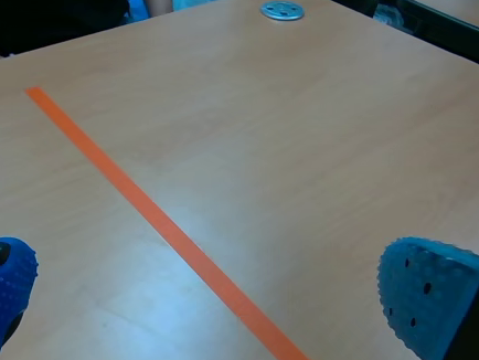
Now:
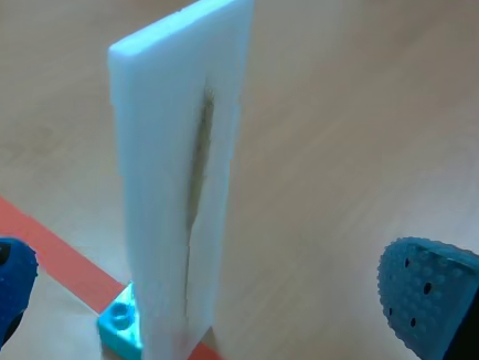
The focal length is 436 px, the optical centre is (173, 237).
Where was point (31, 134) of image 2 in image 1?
[151, 143]
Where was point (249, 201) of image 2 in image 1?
[271, 206]
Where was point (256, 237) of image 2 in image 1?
[268, 227]
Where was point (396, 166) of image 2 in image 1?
[373, 202]
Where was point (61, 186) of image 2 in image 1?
[164, 178]
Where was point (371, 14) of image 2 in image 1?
[407, 90]
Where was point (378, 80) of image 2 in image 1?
[388, 142]
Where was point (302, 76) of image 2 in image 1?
[334, 132]
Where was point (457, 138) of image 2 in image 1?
[425, 192]
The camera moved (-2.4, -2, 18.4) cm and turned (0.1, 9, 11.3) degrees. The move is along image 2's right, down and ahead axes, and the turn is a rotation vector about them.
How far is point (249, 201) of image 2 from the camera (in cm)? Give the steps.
Match in image 1: (271, 206)
Lens distortion: small
Without the rotation = (271, 206) rotated by (-0.1, -9, -11.3) degrees = (194, 196)
Shift in x = 194 - 249 = -55 px
Pixels from centre = 194 - 173 = 21 px
Depth = (focal length * move right - pixels from centre * move ahead) / shift = (436 * (-2.4) - 21 * 18.4) / (-55) = (-1046.4 - 386.4) / (-55) = -1432.8 / (-55) = 26.1 cm
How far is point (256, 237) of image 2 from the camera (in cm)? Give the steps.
Match in image 1: (268, 227)
Lens distortion: small
Without the rotation = (268, 227) rotated by (-0.1, -9, -11.3) degrees = (195, 217)
Shift in x = 195 - 256 = -61 px
Pixels from centre = 195 - 173 = 22 px
Depth = (focal length * move right - pixels from centre * move ahead) / shift = (436 * (-2.4) - 22 * 18.4) / (-61) = (-1046.4 - 404.8) / (-61) = -1451.2 / (-61) = 23.8 cm
